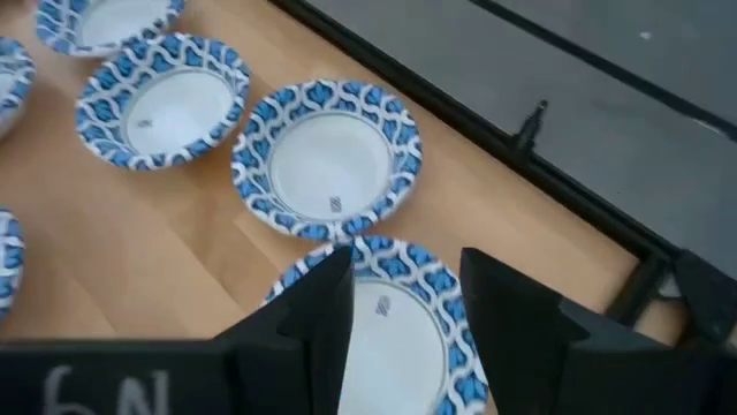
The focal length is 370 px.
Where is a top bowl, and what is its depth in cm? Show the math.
Pixel: (85, 28)
Edges: (37, 28), (166, 28)
Apparent size = 166 − 37 = 129 px
Physical size ≈ 16.1 cm
Distance from the camera = focal length × physical size / apparent size = 370 × 16.1 / 129 = 46.2 cm
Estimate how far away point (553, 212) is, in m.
0.369
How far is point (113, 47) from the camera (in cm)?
42.9
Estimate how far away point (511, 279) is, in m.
0.082
